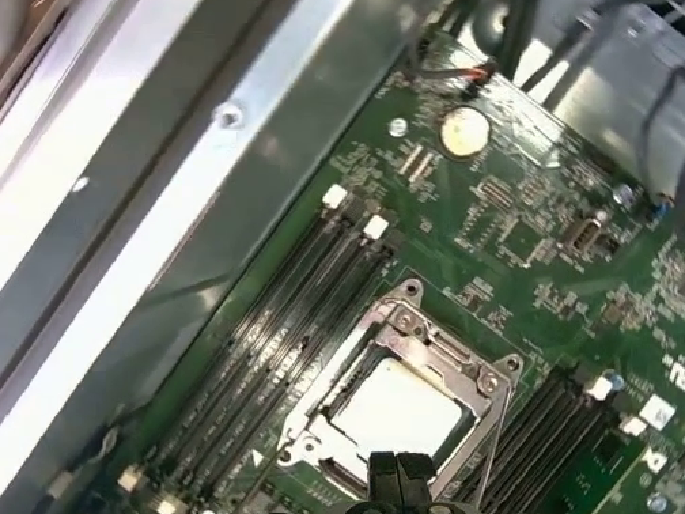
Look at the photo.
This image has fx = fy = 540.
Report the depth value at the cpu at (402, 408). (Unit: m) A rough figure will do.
0.23 m

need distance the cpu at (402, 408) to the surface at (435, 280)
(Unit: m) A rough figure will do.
0.06 m

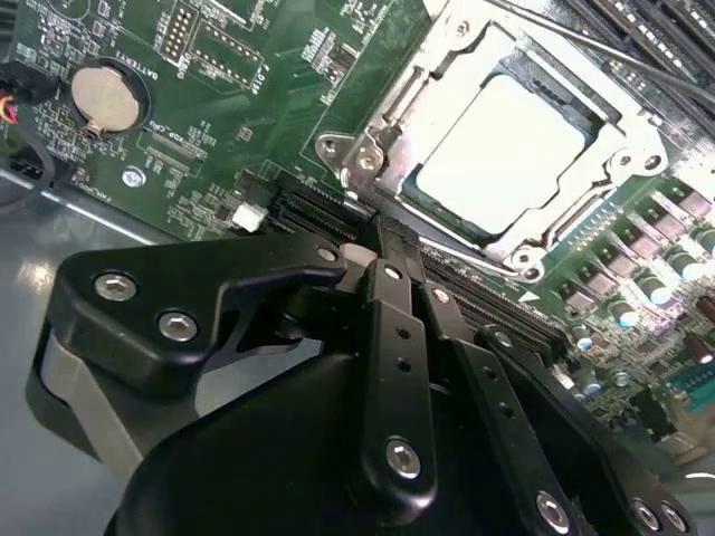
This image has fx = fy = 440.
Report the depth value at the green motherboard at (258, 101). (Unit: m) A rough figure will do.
0.14 m

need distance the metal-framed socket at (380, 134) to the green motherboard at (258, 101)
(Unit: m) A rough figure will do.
0.04 m

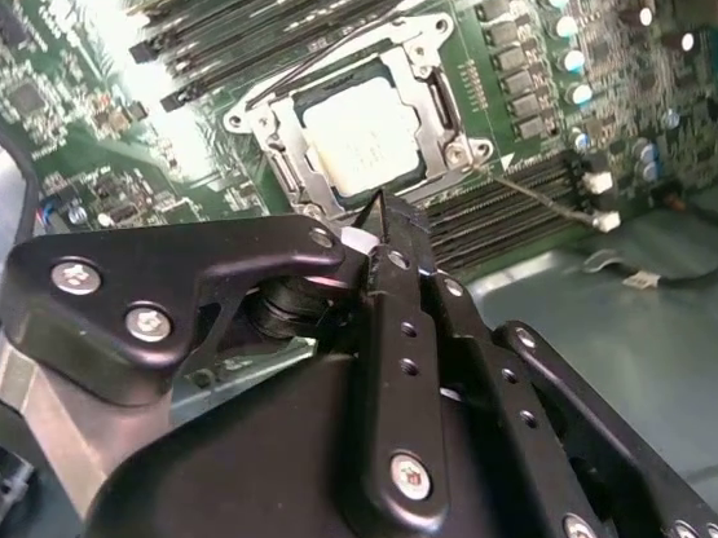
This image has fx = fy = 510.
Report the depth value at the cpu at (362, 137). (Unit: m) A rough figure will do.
0.22 m

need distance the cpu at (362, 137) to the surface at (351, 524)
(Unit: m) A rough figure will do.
0.18 m

